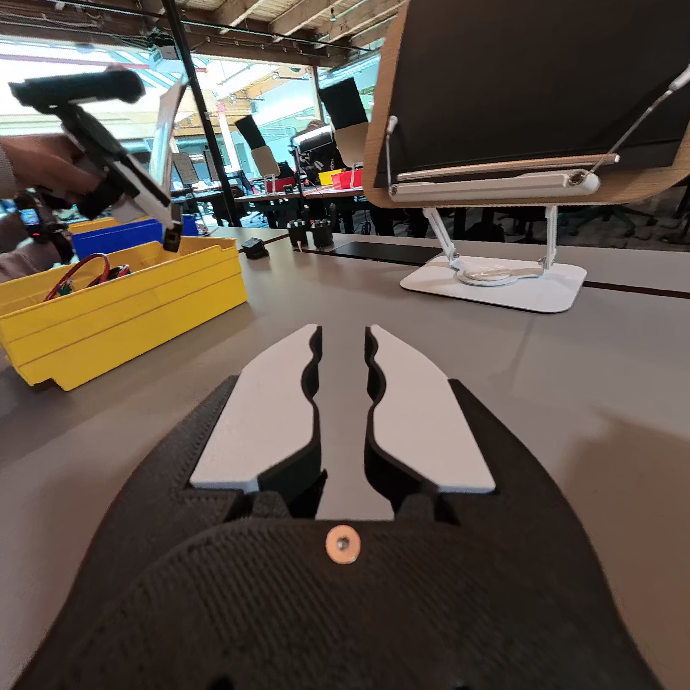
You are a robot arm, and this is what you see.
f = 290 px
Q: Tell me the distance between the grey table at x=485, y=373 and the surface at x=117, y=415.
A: Roughly 36.0 centimetres.
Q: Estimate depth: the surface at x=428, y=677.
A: It's 3.8 centimetres away.
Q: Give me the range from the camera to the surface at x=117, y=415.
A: 28.9 centimetres or so.
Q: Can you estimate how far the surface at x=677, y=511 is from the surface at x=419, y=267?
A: It comes to 43.7 centimetres.
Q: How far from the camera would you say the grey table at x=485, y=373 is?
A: That's 26.7 centimetres.
